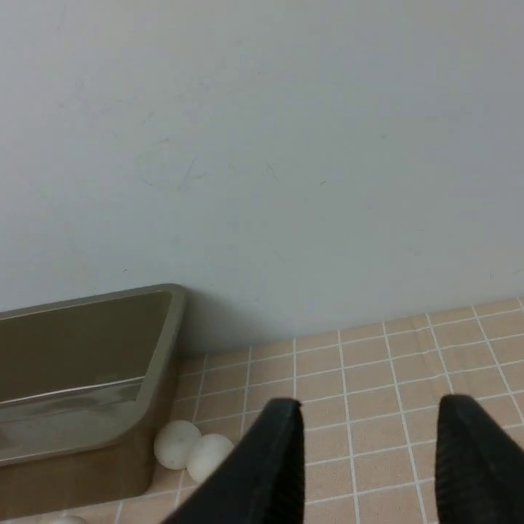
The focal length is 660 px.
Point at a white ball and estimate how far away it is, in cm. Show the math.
Location: (177, 435)
Edge pixels: (164, 465), (186, 421)
Size in the image = √((186 − 164)² + (465 − 421)²) = 49 px
Actual size ≈ 3.8 cm
Distance from the camera = focal length × actual size / size in the image = 660 × 3.8 / 49 = 51.2 cm
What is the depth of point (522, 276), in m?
0.68
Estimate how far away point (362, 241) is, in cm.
64.9
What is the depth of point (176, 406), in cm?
63.1
